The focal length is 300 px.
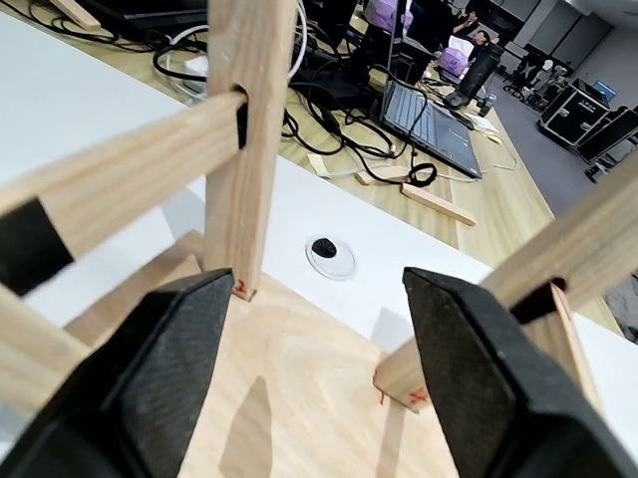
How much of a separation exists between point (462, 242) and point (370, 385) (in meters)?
0.301

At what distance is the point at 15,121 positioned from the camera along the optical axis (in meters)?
0.261

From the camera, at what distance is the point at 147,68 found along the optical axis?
412mm

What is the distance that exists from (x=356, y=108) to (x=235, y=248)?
53.1cm

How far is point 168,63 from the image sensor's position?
435 mm

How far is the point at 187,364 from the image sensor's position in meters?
0.070

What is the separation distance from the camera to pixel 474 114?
1032 millimetres

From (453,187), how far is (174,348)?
589 mm

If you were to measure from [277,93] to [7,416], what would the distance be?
201mm

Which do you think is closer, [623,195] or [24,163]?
[623,195]

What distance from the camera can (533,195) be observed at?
0.716 meters

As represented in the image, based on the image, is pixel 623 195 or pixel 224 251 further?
pixel 224 251

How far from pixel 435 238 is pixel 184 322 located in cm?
39.2

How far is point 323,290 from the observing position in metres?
0.277

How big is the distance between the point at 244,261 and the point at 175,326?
0.144 m

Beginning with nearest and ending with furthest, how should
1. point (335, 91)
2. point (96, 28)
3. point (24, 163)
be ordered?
point (24, 163) < point (96, 28) < point (335, 91)

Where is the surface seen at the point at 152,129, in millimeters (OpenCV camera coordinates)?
(-58, -44, 106)

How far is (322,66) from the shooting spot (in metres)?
0.619

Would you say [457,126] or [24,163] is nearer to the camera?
[24,163]

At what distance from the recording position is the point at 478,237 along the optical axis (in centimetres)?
47.8

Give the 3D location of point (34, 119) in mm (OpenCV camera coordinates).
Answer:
(-259, -125, 272)

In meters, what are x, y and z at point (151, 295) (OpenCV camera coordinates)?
(-0.039, 0.009, 0.070)

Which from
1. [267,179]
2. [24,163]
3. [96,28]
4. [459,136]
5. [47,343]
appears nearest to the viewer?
[47,343]
